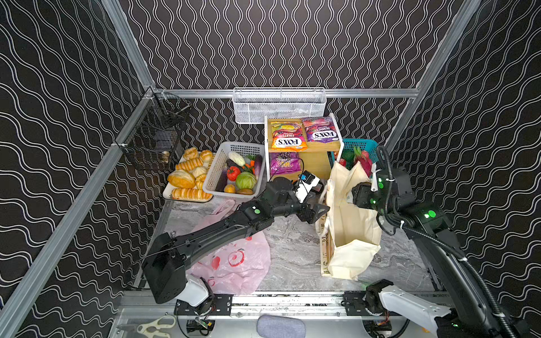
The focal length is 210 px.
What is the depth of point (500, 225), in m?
0.598
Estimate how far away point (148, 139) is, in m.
0.952
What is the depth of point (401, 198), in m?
0.482
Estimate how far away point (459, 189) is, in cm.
74.7
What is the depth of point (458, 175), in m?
0.743
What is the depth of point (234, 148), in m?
1.164
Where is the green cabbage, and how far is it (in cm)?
(246, 180), 100.6 cm
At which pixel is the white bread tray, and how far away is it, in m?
(168, 193), 1.052 m
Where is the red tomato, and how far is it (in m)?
(232, 172), 1.063 m
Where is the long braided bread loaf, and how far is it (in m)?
(178, 193), 1.033 m
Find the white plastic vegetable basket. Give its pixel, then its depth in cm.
(235, 169), 107.1 cm
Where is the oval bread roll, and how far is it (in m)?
(181, 178), 1.062 m
